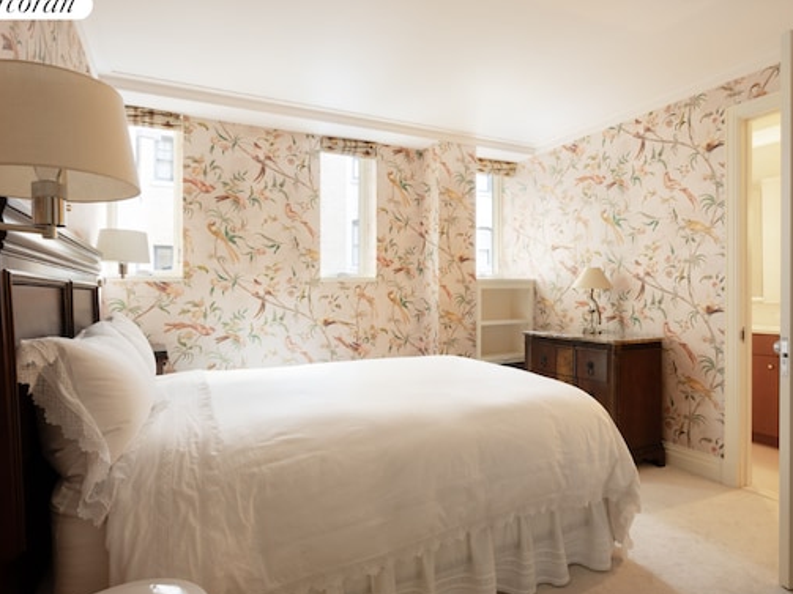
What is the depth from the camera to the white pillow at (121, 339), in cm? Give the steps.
Edges: (80, 332), (156, 373)
Actual span across the line of sight ≈ 38.9 cm
Span in pixels = sqrt((156 - 80)^2 + (373 - 332)^2) = 86 px
Focal length ≈ 490 px
Distance from the camera = focal length * actual span / span in pixels = 490 * 38.9 / 86 = 221.6 cm
